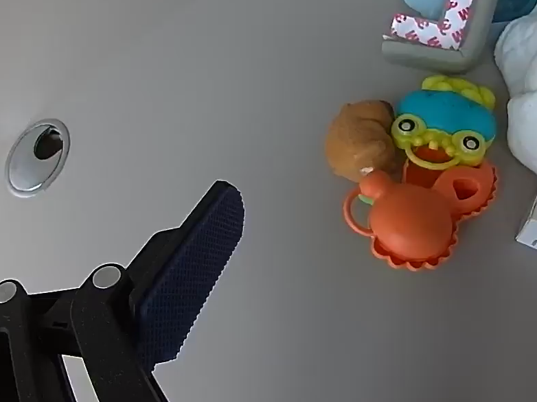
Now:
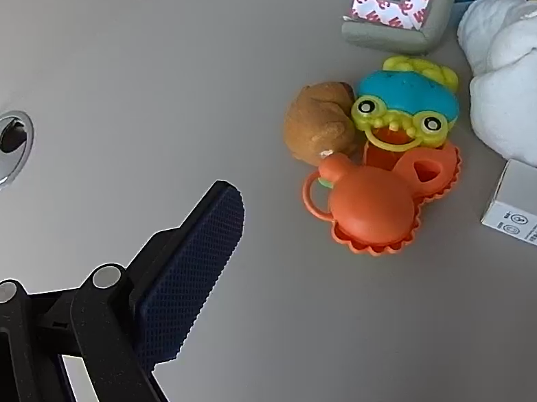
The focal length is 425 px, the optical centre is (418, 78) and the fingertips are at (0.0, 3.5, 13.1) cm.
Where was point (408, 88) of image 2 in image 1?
[448, 108]
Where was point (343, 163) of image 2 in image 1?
[383, 180]
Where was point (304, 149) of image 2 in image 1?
[345, 166]
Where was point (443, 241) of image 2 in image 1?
[479, 258]
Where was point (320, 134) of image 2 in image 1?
[362, 151]
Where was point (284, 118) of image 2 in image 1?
[325, 135]
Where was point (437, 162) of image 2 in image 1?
[475, 181]
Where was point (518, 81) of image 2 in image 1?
out of view
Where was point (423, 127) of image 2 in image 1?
[461, 146]
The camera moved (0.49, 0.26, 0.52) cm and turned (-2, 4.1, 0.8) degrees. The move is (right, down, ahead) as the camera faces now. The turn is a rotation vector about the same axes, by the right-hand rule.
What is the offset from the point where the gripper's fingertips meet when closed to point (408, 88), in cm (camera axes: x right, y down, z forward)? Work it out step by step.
In image 1: (448, 108)
Lens distortion: small
Corrected for the turn = (448, 108) rotated by (2, -4.1, -0.8) degrees = (418, 93)
Shift in x = 418 - 408 = 10 px
Pixels from centre = 418 - 418 = 0 px
Depth = (focal length * move right - pixels from centre * move ahead) / shift = (425 * 0.49 - 0 * 0.52) / 10 = (208.25 - 0) / 10 = 208.25 / 10 = 20.8 cm
Right of the camera = (x - centre x) * depth / focal length = (408 - 418) * 20.8 / 425 = -0.5 cm
Down from the camera = (y - centre y) * depth / focal length = (88 - 78) * 20.8 / 425 = 0.5 cm
Offset = (right, down, depth) - fingertips = (-0.5, 0.5, 20.8) - (0.0, 3.5, 13.1) = (-0.5, -3.0, 7.7) cm
Between the fingers? no
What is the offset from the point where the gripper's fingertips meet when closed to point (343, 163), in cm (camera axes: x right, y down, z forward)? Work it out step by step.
In image 1: (383, 180)
Lens distortion: too large to triangulate
Estimated depth: about 18.5 cm
Right of the camera: about -3.4 cm
Down from the camera: about 3.8 cm
Offset = (right, down, depth) - fingertips = (-3.4, 3.8, 18.5) - (0.0, 3.5, 13.1) = (-3.4, 0.3, 5.4) cm
Between the fingers? no
